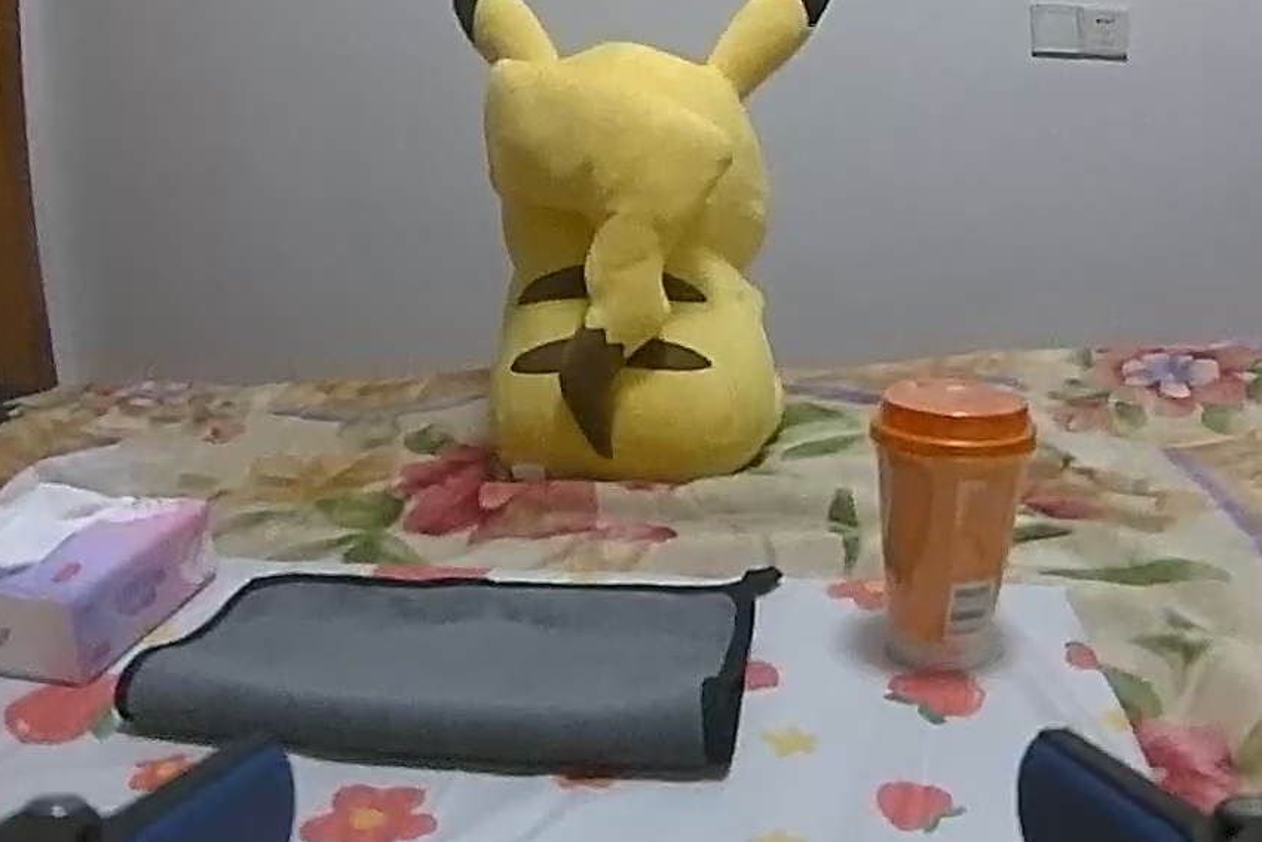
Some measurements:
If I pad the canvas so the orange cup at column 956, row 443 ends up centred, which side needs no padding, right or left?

Left

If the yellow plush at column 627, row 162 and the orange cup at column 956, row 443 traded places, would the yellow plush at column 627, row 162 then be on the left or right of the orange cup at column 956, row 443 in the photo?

Right

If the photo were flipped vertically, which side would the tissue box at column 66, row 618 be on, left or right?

Left

